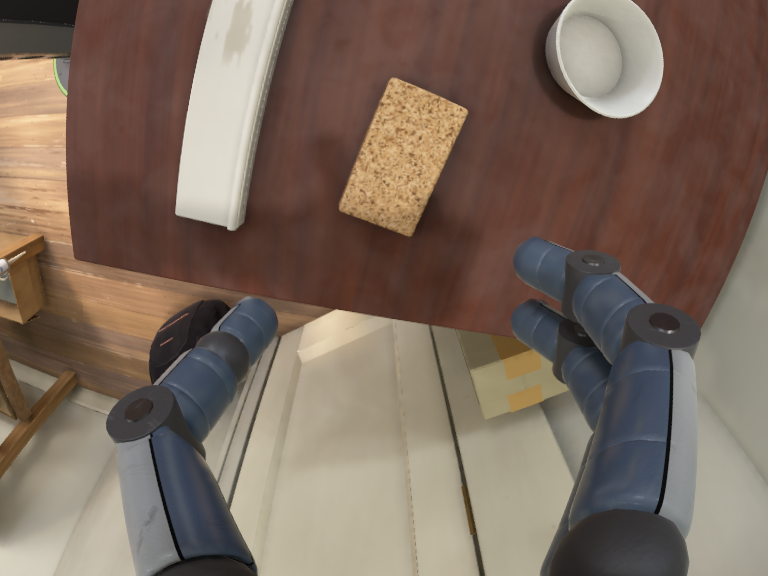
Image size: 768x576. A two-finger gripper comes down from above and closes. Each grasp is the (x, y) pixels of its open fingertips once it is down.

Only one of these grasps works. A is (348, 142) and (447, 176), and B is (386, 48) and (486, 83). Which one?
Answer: A

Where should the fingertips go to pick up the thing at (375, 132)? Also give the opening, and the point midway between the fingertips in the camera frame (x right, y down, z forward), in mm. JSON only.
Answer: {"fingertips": [[350, 136], [447, 175]], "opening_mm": 84, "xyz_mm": [13, -105, 291]}

